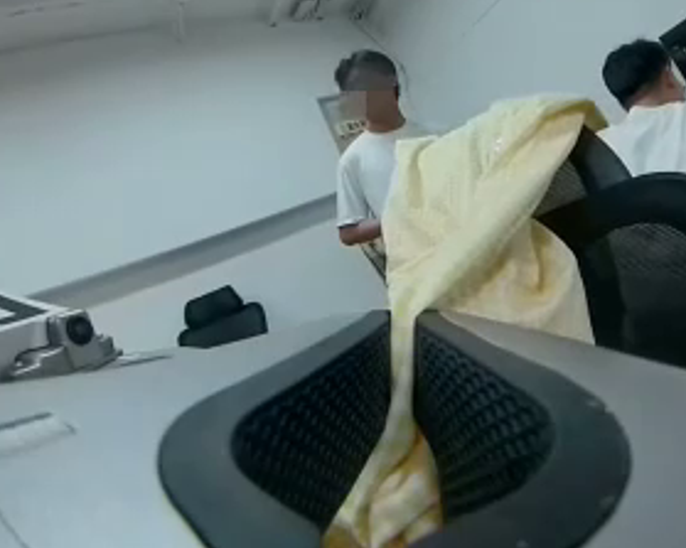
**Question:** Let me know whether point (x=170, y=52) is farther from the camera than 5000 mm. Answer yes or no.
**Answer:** No

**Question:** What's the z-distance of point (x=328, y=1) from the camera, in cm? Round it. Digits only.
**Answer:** 270

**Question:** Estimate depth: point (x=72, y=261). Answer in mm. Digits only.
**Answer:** 2179

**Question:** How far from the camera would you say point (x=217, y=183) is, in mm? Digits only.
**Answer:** 2519

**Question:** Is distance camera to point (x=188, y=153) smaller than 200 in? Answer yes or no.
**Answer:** Yes

